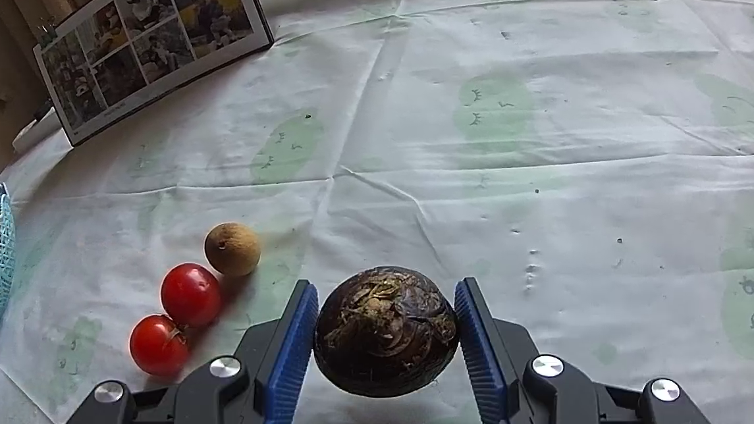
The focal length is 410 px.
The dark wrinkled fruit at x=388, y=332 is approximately 39 mm in width.
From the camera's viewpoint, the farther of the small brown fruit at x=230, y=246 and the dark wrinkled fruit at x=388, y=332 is the small brown fruit.
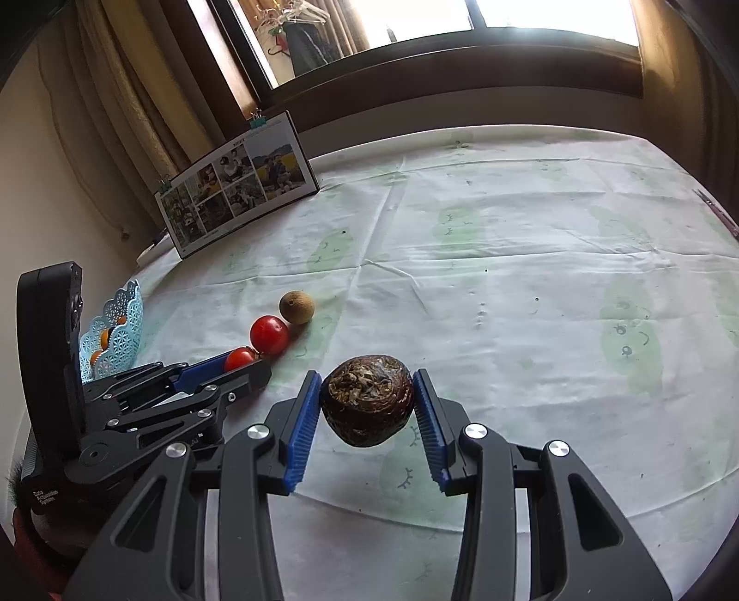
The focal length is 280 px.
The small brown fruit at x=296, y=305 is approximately 26 mm in width.
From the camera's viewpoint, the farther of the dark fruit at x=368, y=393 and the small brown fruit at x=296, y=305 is the small brown fruit.
